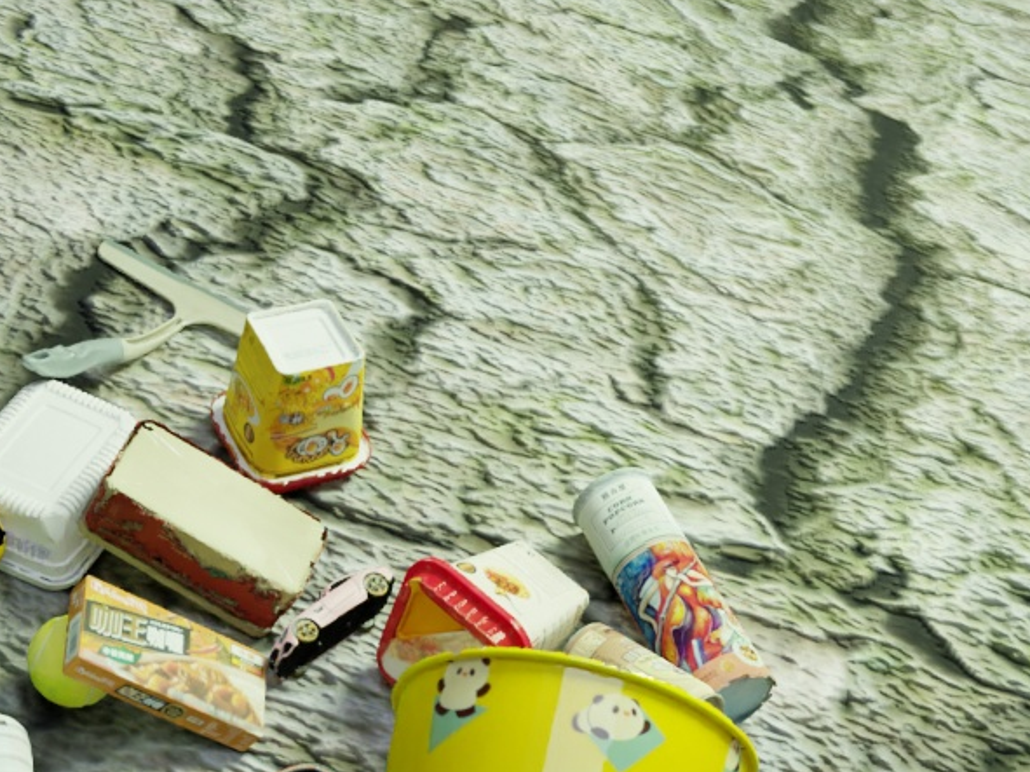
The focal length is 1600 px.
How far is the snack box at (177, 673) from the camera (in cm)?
111.8
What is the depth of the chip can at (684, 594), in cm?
123.8
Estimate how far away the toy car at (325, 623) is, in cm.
119.0
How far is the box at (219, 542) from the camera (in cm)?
118.5
